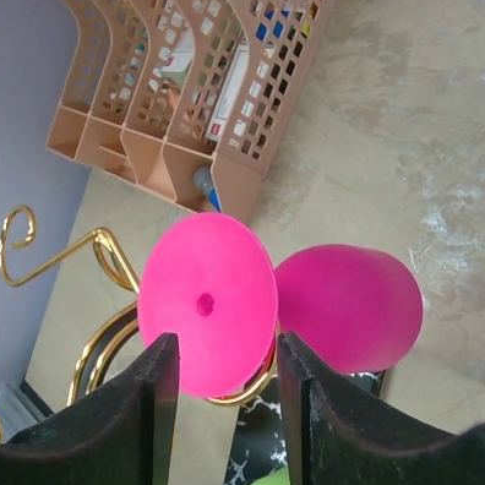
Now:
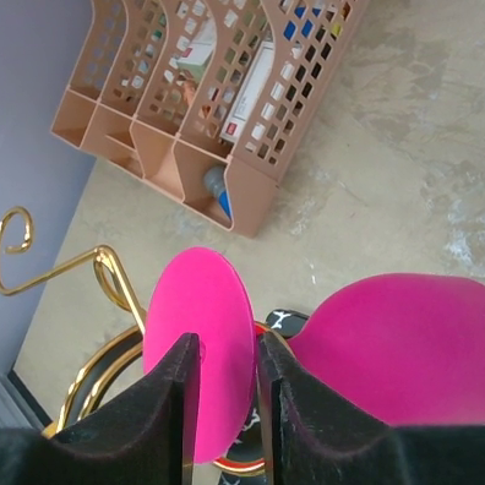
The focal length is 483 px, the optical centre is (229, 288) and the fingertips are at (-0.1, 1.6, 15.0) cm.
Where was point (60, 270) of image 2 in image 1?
[61, 257]
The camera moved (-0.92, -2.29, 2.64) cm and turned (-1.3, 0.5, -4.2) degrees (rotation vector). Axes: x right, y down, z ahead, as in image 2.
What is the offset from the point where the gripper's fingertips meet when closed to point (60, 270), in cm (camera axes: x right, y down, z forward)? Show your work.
In image 1: (61, 257)
Lens distortion: small
Corrected for the turn = (61, 257) rotated by (1.3, -0.5, 4.2) degrees = (59, 233)
Parallax in y = 233 - 270 = -37 px
Pixels from centre = 233 - 288 = -55 px
Depth = (focal length * move down - pixels from centre * move ahead) / parallax = (483 * (-2.29) - (-55) * 2.64) / (-37) = (-1106.07 - (-145.2)) / (-37) = -960.87 / (-37) = 26.0 cm
Right of the camera = (x - centre x) * depth / focal length = (60 - 229) * 26.0 / 483 = -9.1 cm
Down from the camera = (y - centre y) * depth / focal length = (270 - 288) * 26.0 / 483 = -1.0 cm
From the fingertips = (right, down, depth) - fingertips = (-9.1, -1.0, 26.0) - (-0.1, 1.6, 15.0) = (-9.0, -2.6, 11.0) cm
Would the fingertips close on that exact spot? no
